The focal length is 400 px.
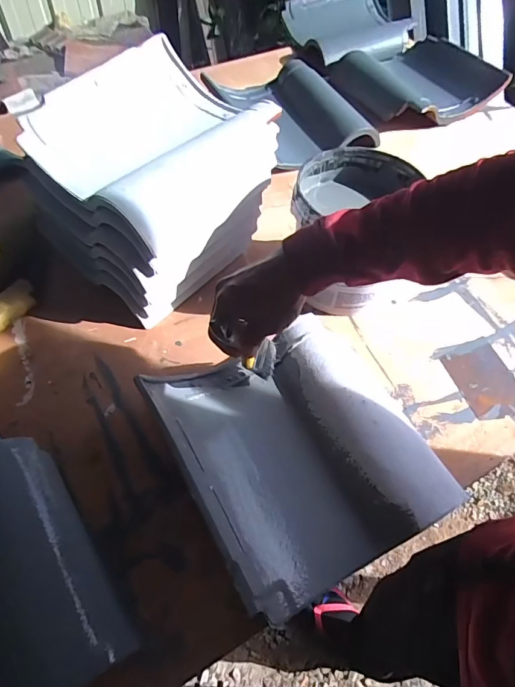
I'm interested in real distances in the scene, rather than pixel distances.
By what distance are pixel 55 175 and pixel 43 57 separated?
1227mm

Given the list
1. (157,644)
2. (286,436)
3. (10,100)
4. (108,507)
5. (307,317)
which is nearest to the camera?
(157,644)

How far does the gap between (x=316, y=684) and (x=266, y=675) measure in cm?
13.3

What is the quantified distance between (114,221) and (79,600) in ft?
1.50

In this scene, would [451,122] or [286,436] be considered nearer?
[286,436]

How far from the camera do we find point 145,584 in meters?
0.44

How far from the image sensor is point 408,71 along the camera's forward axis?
1.12 meters

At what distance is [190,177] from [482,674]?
71.8 centimetres

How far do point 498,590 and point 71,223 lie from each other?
752 millimetres

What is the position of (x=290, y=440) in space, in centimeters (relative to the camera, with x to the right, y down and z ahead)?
(4.5, 13.0, 53.0)

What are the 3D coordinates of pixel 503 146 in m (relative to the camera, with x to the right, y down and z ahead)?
(0.690, -0.546, 1.152)

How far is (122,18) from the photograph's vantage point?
1678mm

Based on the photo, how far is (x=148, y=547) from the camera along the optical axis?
462mm

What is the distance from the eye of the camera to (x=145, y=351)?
633mm

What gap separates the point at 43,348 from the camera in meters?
0.63

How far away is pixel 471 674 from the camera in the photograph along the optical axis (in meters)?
0.41

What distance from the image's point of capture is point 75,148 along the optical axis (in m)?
0.65

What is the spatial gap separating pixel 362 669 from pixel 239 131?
1169 mm

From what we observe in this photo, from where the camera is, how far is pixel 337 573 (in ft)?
1.42

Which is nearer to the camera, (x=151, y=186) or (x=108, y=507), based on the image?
(x=108, y=507)

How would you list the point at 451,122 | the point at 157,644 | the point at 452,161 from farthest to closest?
the point at 452,161, the point at 451,122, the point at 157,644

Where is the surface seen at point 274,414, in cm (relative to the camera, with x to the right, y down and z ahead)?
(2.3, 9.9, 55.1)
